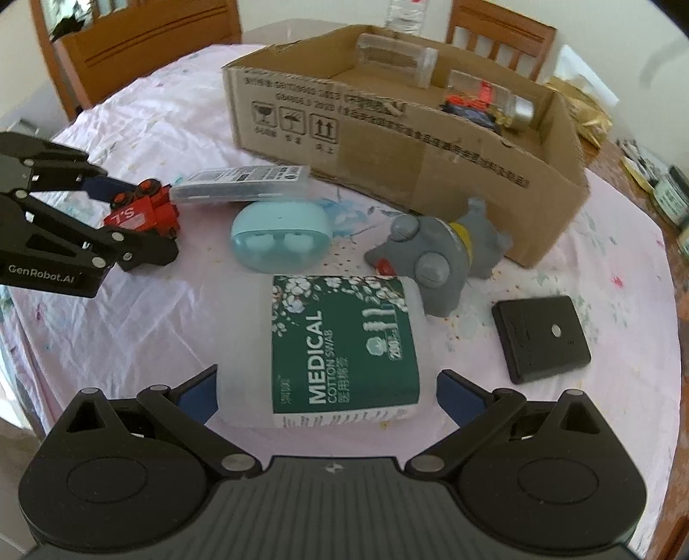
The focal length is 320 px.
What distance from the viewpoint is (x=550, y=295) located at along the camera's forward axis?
18.4 centimetres

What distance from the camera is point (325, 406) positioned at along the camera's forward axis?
11.0 cm

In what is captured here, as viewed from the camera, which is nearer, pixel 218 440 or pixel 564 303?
pixel 218 440

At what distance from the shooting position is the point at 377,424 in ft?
0.468

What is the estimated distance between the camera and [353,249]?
194mm

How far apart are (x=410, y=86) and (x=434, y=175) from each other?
21.4cm

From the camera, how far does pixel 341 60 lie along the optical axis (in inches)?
11.58

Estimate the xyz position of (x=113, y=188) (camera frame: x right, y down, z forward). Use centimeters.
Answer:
(-14.7, -7.1, 16.9)

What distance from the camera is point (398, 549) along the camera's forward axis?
3.5 cm

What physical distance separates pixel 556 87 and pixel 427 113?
1.372 feet

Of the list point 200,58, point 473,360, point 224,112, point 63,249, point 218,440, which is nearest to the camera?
point 218,440

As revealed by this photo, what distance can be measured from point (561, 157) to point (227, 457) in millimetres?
282

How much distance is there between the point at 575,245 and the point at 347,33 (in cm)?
32.0

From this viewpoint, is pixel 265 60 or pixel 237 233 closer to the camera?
pixel 237 233

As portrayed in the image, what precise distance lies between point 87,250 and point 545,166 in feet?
0.741

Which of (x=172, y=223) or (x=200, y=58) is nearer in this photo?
(x=172, y=223)

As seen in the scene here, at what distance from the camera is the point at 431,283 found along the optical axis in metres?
0.148

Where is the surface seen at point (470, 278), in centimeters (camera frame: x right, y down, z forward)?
(8.5, -1.1, 18.8)

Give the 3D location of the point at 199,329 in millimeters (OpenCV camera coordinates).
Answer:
(-72, 18, 162)

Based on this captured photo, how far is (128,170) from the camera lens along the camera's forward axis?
0.746 feet

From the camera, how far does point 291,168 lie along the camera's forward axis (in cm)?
20.4

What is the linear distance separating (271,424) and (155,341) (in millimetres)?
91

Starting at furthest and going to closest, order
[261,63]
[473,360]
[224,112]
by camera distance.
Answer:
[224,112]
[261,63]
[473,360]
